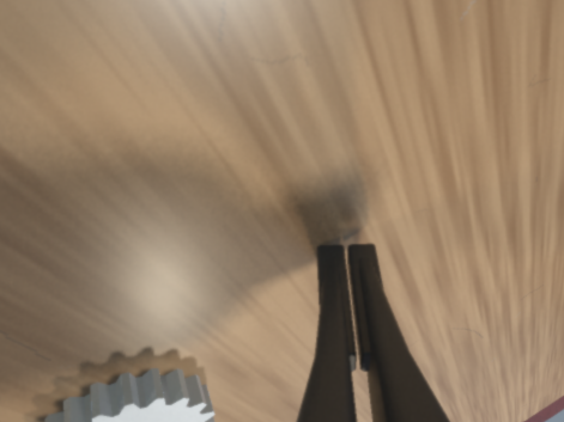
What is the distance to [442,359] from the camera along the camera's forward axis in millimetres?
218

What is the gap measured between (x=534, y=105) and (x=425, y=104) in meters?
0.040

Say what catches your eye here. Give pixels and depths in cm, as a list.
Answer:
- gear (121, 420): 12.9 cm

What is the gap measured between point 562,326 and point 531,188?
15.4 cm

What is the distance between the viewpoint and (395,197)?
0.419ft

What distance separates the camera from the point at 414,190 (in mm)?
129

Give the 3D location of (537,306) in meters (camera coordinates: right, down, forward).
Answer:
(0.130, 0.049, 0.223)

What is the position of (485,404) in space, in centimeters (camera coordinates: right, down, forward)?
(13.7, 13.0, 29.7)

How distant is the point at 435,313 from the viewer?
0.184 m

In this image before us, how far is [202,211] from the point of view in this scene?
10.5 cm

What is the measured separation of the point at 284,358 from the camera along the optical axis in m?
0.160

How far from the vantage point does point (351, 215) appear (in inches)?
4.94

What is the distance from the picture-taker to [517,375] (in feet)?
0.937
